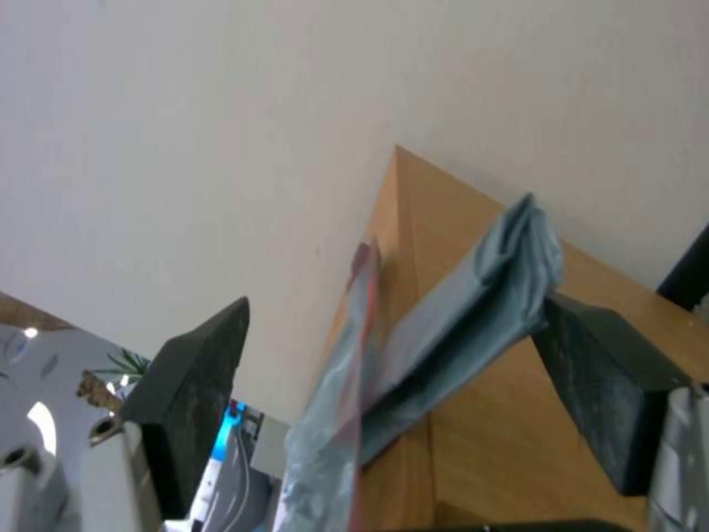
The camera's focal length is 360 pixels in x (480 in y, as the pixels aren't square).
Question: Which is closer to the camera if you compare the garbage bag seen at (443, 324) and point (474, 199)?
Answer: It's the garbage bag seen at (443, 324).

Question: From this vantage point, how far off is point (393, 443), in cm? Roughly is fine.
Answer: Roughly 15 cm from the viewpoint.

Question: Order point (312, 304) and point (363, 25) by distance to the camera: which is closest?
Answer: Point (363, 25) is in front.

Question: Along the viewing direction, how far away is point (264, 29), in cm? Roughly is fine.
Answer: Point (264, 29) sits about 40 cm away.

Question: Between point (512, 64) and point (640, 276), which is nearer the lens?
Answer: Point (512, 64) is closer to the camera.

